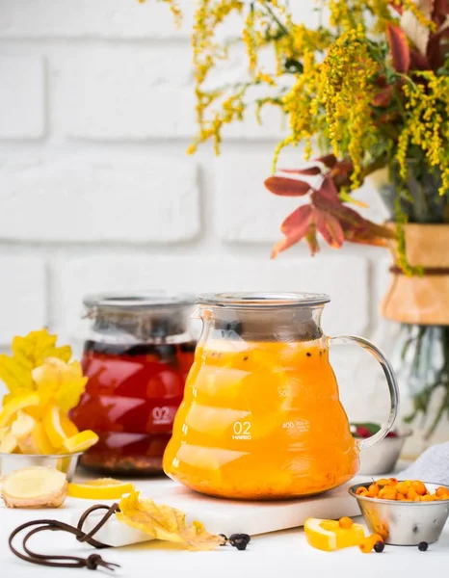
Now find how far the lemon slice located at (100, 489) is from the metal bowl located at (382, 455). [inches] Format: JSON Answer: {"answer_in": 8.8}
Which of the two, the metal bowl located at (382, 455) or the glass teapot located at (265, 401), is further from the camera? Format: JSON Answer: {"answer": "metal bowl"}
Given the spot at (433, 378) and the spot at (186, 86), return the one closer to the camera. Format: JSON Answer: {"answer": "spot at (433, 378)"}
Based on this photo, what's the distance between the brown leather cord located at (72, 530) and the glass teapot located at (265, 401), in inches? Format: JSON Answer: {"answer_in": 5.7}
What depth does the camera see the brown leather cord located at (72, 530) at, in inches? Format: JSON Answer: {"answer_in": 36.7}
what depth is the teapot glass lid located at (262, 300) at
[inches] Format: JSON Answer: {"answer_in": 39.2}
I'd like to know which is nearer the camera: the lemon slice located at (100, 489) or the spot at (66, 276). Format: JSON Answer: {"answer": "lemon slice located at (100, 489)"}
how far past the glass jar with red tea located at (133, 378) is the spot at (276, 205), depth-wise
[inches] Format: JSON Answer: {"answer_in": 10.7}
